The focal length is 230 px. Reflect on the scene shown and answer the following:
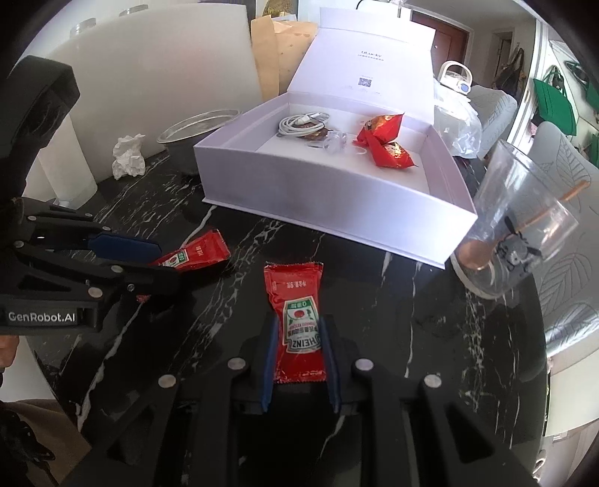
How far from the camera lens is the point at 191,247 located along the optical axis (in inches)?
6.03

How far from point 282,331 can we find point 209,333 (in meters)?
0.048

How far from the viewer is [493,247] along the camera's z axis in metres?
0.117

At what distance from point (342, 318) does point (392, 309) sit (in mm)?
37

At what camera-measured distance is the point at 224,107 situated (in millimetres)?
308

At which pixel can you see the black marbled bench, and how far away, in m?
(374, 300), 0.149 m

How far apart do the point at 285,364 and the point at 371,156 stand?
26.2 centimetres

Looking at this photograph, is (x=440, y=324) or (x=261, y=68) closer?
(x=440, y=324)

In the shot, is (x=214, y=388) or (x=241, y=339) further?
(x=241, y=339)

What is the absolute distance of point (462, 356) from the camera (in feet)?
0.399

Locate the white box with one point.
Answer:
(337,202)

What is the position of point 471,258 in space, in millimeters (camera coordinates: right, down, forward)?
(136, -1, 143)

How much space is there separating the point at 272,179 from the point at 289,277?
2.89 inches

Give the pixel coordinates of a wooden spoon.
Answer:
(524, 225)

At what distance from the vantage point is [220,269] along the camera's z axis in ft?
0.523

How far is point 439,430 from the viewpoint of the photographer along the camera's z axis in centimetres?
4.1

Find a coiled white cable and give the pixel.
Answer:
(303, 122)

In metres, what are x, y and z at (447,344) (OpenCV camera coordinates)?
(0.104, 0.060, 0.128)

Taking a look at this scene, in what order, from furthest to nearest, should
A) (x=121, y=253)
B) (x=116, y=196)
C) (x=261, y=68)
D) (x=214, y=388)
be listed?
(x=261, y=68), (x=116, y=196), (x=121, y=253), (x=214, y=388)

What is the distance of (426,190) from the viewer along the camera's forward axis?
9.04 inches

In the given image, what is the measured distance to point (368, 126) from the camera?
0.773ft
